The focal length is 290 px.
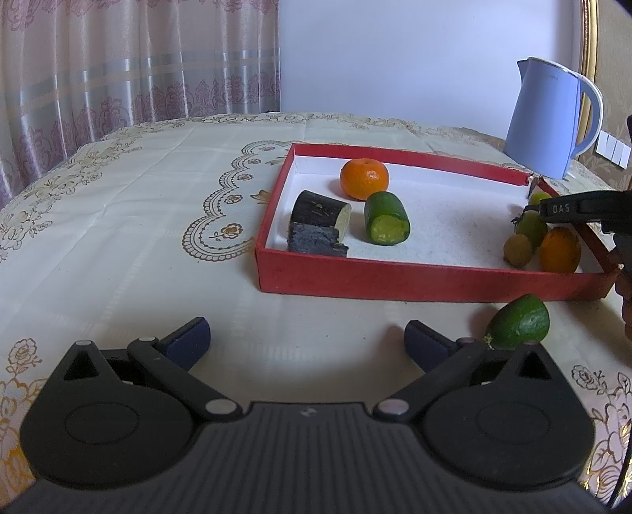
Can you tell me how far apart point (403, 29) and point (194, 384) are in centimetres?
121.9

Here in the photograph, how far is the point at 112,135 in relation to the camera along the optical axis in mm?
510

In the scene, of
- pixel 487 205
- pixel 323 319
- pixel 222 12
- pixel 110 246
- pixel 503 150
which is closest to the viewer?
pixel 323 319

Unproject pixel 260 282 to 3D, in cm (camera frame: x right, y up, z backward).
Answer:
(-2.8, -1.8, -17.0)

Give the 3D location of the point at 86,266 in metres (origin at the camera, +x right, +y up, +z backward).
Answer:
(-0.176, -0.012, -0.184)

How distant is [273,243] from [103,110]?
2.570ft

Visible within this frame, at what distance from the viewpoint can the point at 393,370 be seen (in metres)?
0.134

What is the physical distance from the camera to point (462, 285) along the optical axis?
6.13 inches

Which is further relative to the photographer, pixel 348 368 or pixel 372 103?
pixel 372 103

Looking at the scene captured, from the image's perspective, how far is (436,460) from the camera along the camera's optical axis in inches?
1.64

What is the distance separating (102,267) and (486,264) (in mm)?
297

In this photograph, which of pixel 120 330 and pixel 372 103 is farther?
pixel 372 103

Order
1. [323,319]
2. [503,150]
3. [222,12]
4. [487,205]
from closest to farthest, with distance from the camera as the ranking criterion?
[323,319], [487,205], [503,150], [222,12]

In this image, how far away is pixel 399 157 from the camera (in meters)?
0.296

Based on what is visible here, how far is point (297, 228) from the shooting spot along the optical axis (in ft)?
0.544

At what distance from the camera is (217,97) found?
949 mm

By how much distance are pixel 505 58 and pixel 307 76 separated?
0.821m

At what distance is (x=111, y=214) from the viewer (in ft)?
0.808

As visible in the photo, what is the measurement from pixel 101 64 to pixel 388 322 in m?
0.896

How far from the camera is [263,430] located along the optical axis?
0.171 feet

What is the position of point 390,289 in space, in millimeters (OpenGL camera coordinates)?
(47, -22, -164)

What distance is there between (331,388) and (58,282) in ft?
0.700

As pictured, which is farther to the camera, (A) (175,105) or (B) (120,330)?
(A) (175,105)
